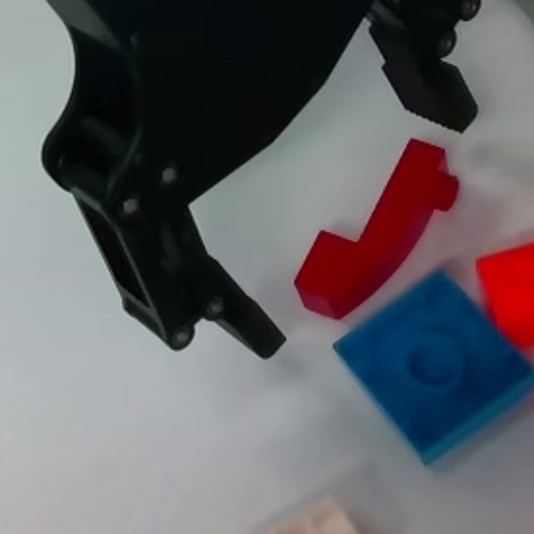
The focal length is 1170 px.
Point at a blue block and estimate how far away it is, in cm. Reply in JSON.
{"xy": [432, 360], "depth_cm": 26.3}
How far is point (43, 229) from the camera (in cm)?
32.9
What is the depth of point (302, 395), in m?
0.279
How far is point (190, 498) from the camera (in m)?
0.275
